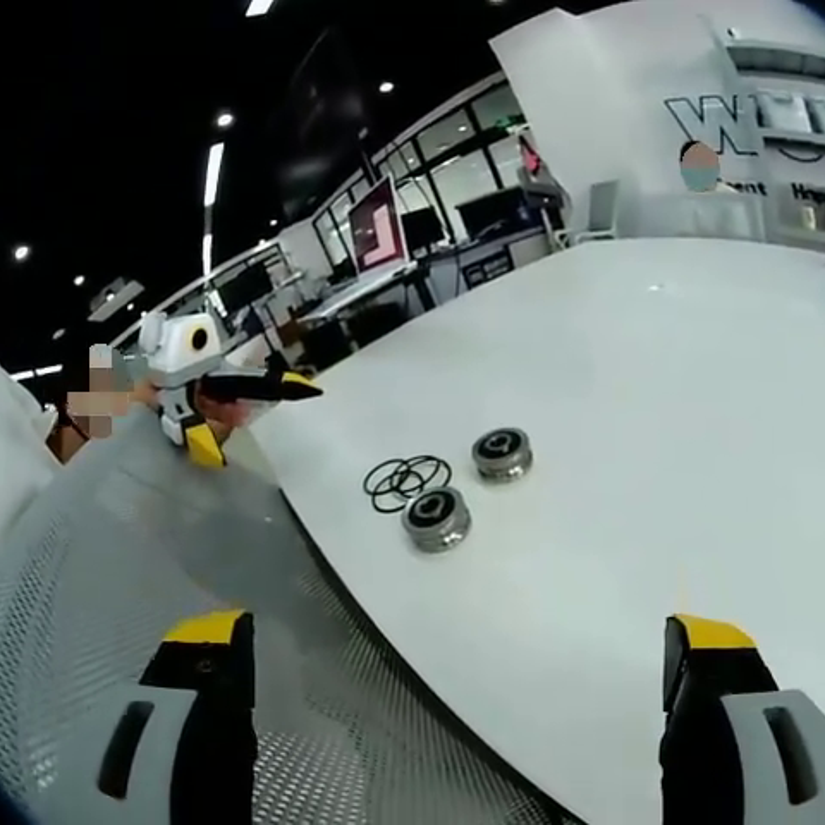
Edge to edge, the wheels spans 3.9 cm.
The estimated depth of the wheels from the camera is 21.1 cm.
